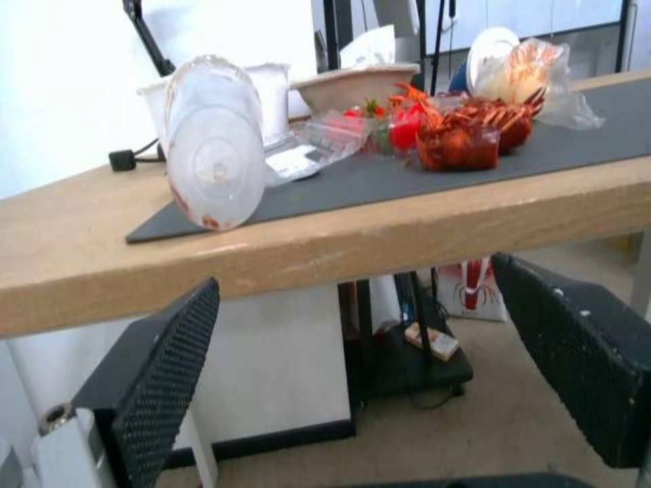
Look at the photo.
Is the distance from the camera to pixel (268, 304) smaller than the distance from the camera to pixel (629, 455)?
A. Yes B. No
B
How far is it from pixel (441, 236) over to pixel (58, 257)?
A. 5 inches B. 10 inches C. 17 inches D. 30 inches
B
Report the point-to-point distance between pixel (629, 455) and pixel (336, 404).
A. 40 inches B. 93 inches C. 61 inches
A
dist pixel (64, 322) to pixel (268, 304)?
A. 18 inches B. 48 inches C. 11 inches D. 29 inches
D
Which is the more faraway one, pixel (220, 385) or pixel (64, 322)?
A. pixel (220, 385) B. pixel (64, 322)
A
For this image, determine the depth of pixel (336, 404).
A. 41 inches B. 75 inches
A
